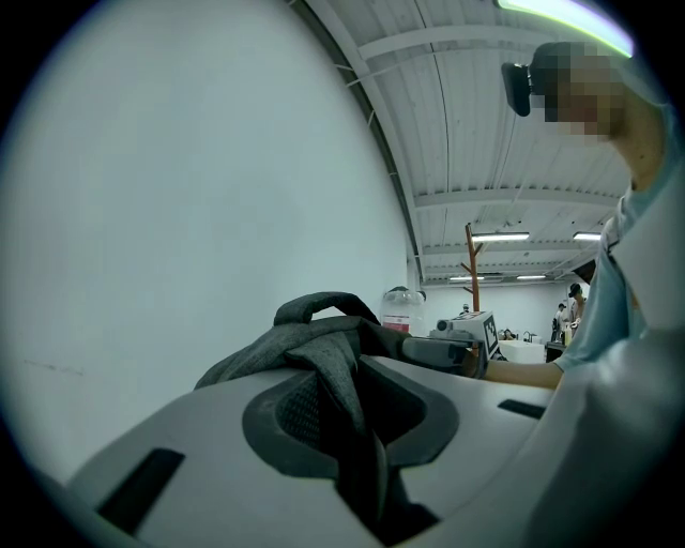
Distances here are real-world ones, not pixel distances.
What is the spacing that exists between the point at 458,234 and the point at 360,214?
3368 millimetres

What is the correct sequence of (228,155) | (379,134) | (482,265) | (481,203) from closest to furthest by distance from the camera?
(228,155), (379,134), (481,203), (482,265)

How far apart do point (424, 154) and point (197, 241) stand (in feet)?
7.431

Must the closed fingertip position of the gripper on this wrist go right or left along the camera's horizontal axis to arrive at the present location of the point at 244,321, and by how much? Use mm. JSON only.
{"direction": "left", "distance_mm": 202}

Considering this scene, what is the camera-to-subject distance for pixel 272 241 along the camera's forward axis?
35.1 centimetres

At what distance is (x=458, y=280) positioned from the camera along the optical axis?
517.9 cm

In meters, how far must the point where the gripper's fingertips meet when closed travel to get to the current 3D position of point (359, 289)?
0.650

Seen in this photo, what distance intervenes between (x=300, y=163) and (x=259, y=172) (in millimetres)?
175

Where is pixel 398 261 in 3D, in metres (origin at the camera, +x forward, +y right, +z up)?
(1.787, 0.612, 0.151)

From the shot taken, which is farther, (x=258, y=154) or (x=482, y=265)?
(x=482, y=265)

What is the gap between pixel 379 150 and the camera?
1.488 meters

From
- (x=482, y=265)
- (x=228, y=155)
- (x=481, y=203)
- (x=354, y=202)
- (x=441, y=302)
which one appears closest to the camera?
(x=228, y=155)

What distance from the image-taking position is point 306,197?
0.461 metres

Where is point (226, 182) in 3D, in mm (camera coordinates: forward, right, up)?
(247, -230, 180)

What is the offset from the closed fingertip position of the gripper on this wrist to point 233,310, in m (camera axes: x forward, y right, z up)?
(0.152, -0.213, -0.013)

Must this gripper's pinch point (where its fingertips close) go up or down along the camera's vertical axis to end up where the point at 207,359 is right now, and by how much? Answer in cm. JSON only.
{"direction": "down", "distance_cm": 8.9}

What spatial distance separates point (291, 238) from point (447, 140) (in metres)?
2.094

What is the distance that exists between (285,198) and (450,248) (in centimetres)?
431.2

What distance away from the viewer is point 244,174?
0.920 feet

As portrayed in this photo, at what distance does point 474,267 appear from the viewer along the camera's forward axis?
795mm

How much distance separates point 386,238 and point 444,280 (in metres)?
5.496

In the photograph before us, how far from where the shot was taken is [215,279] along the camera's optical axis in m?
0.237

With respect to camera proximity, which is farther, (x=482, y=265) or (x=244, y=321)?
(x=482, y=265)

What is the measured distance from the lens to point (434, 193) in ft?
7.001

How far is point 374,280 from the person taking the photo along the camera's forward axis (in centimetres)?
96.2

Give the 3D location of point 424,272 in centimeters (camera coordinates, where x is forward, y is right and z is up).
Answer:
(539.1, 281.1, 8.8)

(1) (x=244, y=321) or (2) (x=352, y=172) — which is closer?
(1) (x=244, y=321)
